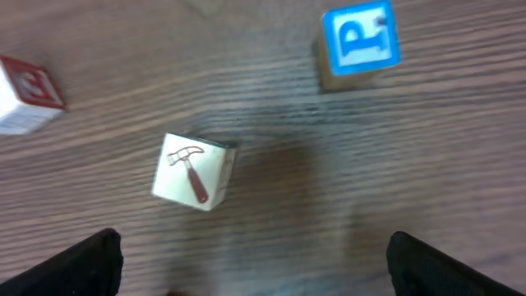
Query: What's the horizontal offset of the red cube @ (31,102) from the tool tip in this view?
Result: 12.1 cm left
Query: Along the gripper's forward direction, how far do the fingertips have left to the white cube @ (196,159)?
Result: about 3.7 cm
Query: Give me the range from the camera to the red cube @ (31,102).
Result: about 13.9 cm
